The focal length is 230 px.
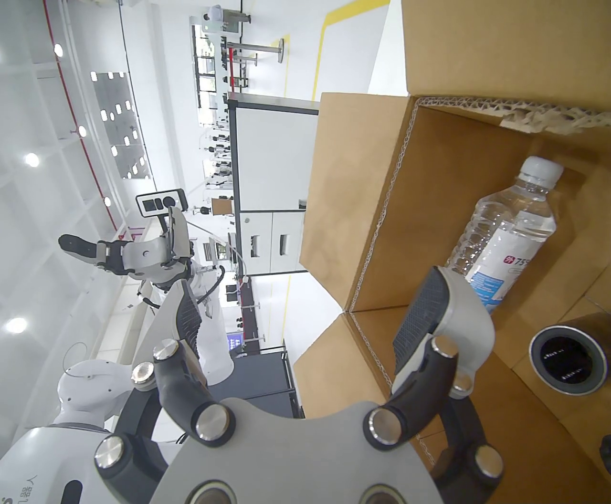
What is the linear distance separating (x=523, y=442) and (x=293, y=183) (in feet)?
2.73

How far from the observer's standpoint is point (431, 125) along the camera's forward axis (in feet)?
0.61

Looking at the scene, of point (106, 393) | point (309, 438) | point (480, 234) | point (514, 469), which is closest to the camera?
point (309, 438)

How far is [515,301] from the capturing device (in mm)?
238

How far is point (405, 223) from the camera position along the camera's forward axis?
0.777ft

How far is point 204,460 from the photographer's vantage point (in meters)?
0.05

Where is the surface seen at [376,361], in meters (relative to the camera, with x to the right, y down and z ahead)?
(0.079, 0.108, 0.233)

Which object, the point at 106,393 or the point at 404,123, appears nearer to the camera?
the point at 404,123

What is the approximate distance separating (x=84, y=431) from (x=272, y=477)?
22.12 inches

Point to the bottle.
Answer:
[510, 238]

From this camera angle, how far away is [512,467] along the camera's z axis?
0.526ft

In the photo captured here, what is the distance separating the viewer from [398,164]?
0.655ft

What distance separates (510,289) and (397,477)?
0.29 meters

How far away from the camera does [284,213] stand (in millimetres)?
925

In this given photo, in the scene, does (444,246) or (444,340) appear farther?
(444,246)

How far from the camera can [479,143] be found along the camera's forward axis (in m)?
0.20

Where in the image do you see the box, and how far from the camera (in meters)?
(454, 190), 0.228 meters

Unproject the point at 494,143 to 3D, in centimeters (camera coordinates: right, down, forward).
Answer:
(19.1, -10.9, 20.9)

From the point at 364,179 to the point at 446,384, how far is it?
0.655 feet

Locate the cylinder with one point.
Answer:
(569,357)
